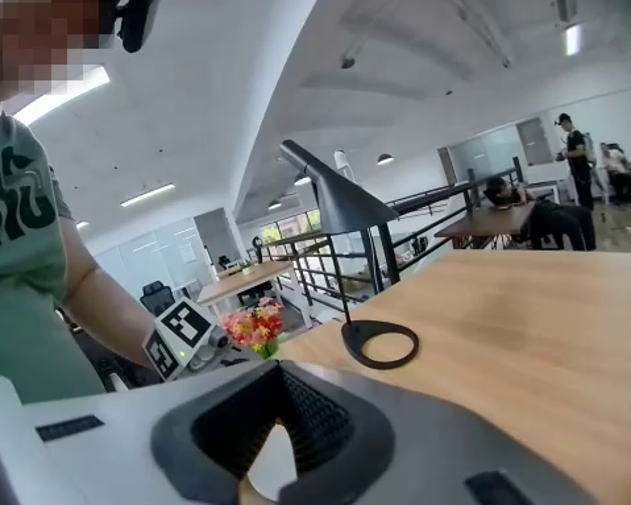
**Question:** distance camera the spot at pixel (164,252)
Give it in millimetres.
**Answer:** roughly 4219 mm

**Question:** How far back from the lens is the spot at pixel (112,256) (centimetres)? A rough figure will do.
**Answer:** roughly 345 cm

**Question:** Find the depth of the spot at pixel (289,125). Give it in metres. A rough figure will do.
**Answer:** roughly 4.50 m

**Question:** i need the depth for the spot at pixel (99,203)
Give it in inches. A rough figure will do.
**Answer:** roughly 128 in

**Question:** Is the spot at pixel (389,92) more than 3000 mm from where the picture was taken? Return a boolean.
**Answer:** true

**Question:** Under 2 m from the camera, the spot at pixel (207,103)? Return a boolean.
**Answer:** false

